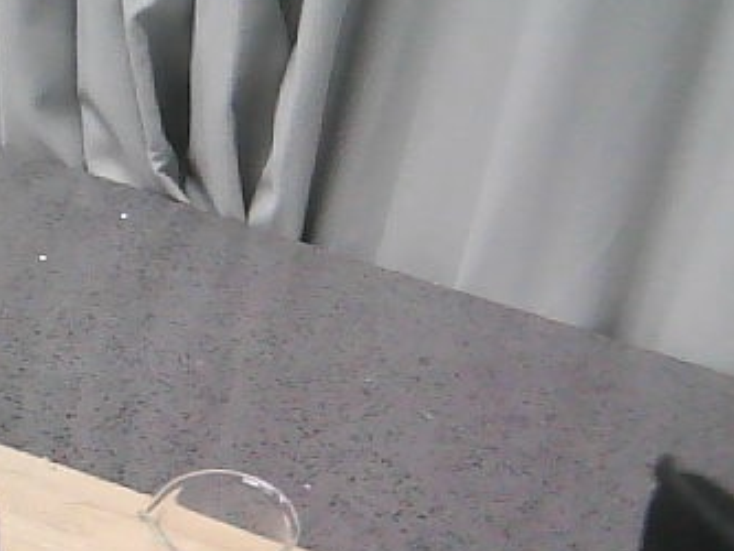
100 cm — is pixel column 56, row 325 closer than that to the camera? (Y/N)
Y
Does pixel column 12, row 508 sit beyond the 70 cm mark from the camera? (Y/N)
N
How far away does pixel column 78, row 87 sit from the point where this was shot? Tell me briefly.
Roughly 76.4 cm from the viewpoint.
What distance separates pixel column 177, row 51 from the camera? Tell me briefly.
It's about 71.8 cm away.
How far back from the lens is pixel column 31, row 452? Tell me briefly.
48.5 cm or so.
